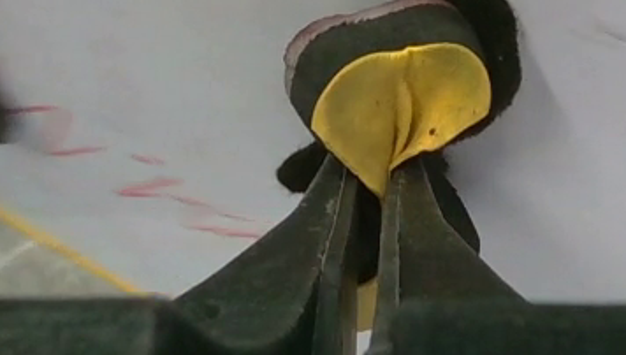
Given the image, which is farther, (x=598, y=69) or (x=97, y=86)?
(x=97, y=86)

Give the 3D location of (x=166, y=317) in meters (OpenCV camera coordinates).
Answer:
(-0.006, 0.006, 0.037)

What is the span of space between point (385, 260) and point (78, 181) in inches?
7.37

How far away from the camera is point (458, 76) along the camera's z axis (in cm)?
13.1

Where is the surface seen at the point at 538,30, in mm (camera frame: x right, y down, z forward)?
(43, -28, 140)

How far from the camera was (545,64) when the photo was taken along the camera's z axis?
145 millimetres

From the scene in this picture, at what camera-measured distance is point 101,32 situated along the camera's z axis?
0.628 ft

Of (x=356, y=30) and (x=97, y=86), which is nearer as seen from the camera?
(x=356, y=30)

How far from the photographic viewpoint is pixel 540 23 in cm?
13.8

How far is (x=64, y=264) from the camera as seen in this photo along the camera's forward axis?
37.9 cm

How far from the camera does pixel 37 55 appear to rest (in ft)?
0.688

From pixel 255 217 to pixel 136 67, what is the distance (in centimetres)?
5.9

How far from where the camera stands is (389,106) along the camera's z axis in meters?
0.130

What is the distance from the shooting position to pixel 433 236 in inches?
3.89

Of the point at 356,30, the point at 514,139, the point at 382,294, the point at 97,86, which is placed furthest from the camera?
the point at 97,86

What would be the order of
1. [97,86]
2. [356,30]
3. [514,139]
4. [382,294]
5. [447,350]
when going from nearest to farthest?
[447,350], [382,294], [356,30], [514,139], [97,86]

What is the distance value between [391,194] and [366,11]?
0.044 meters

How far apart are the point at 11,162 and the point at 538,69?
0.619 feet

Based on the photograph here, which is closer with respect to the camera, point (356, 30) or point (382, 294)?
point (382, 294)

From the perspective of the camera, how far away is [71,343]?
0.035 meters

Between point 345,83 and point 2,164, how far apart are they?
0.587 feet

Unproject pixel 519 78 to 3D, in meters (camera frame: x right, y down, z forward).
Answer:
(0.041, -0.020, 0.148)
